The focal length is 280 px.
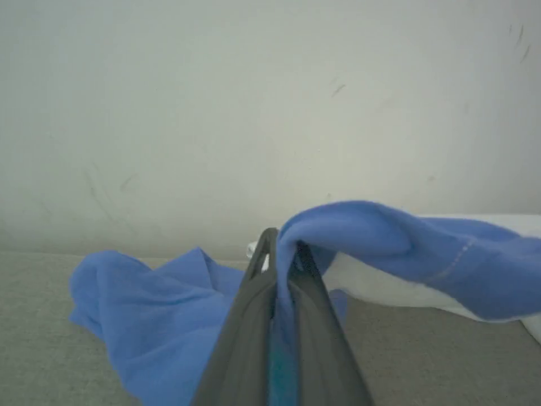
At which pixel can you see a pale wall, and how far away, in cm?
(270, 101), 26.7 cm

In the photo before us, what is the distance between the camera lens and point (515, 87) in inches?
9.90

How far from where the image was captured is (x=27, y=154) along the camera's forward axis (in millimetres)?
302

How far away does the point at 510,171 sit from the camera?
316 millimetres

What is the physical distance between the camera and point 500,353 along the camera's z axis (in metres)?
0.20

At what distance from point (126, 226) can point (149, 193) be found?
67 mm

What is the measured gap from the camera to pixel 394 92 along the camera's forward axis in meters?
0.26

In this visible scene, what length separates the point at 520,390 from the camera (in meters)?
0.17

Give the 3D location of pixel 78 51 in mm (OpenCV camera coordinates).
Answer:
(-166, -131, 240)

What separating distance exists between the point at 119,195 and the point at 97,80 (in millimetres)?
133

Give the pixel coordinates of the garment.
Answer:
[417, 248]

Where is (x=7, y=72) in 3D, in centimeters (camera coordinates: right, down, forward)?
(-23.8, -11.8, 25.0)

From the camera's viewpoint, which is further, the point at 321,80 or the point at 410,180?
the point at 410,180

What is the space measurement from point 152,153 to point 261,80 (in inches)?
5.51

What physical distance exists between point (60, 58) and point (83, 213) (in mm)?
183

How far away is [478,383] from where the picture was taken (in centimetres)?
17.3

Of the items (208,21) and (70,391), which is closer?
(70,391)

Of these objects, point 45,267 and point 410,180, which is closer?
point 45,267

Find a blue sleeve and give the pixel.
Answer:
[157, 315]

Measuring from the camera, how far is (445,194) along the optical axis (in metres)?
0.34
